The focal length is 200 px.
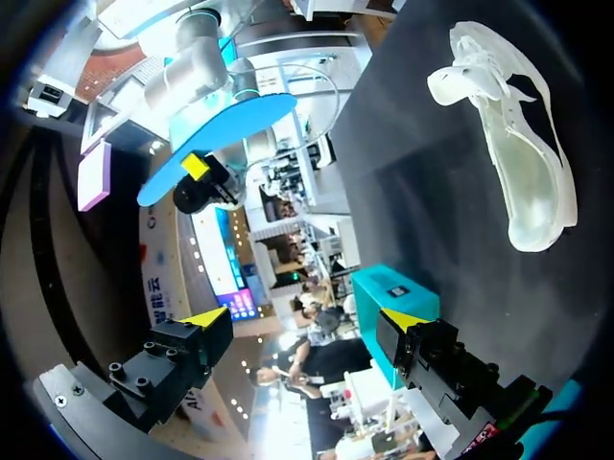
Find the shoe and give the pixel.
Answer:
[509,163]

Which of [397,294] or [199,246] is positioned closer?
[397,294]

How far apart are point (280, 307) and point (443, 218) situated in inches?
272.69

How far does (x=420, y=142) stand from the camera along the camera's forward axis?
352 millimetres

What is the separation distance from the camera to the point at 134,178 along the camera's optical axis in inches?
162.60

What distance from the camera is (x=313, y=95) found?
1327 mm

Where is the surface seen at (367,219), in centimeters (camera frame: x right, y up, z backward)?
(25.7, 6.0, -80.7)

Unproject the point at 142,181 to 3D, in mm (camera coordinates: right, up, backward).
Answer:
(-4736, 1544, -4349)

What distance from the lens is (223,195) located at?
317 millimetres

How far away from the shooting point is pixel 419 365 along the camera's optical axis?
0.06 m

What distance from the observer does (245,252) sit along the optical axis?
22.276 feet

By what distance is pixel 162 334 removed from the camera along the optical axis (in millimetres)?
57

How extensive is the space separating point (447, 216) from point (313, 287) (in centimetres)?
373.6

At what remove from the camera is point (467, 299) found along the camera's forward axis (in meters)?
0.30

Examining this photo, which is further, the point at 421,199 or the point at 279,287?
the point at 279,287

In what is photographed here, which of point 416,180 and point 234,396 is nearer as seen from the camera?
point 416,180

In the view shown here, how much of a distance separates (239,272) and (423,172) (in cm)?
700.0

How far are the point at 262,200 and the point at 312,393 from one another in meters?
5.97
